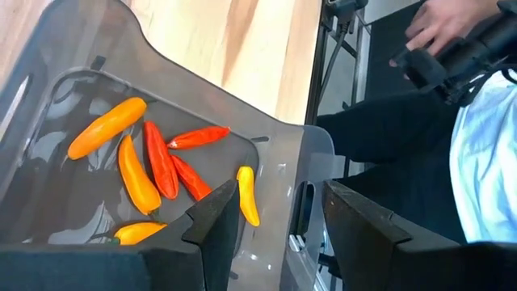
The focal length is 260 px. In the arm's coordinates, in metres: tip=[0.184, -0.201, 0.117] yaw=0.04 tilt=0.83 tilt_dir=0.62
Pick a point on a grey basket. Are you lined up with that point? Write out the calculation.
Grey basket: pixel (98, 106)
Going straight down, the gripper lands at: (169, 181)
Gap right in the picture ~ -0.046 m
Gap up in the picture ~ 0.052 m
Picture right, in the arm's axes = (cos(yaw), sin(yaw)) = (cos(0.04), sin(0.04)) = (0.999, 0.040)
Picture up, in the arm's axes = (-sin(yaw), cos(yaw)) = (-0.040, 0.999)
Move = gap right * picture right + gap up * picture up = -0.046 * (0.999, 0.040) + 0.052 * (-0.040, 0.999) = (-0.048, 0.050) m
New position = tip + move = (0.184, -0.201) + (-0.048, 0.050) = (0.136, -0.151) m
Length of the move = sqrt((-0.048)**2 + 0.050**2) = 0.069 m
Lined up (within 0.02 m)? 0.069 >= 0.02, so no
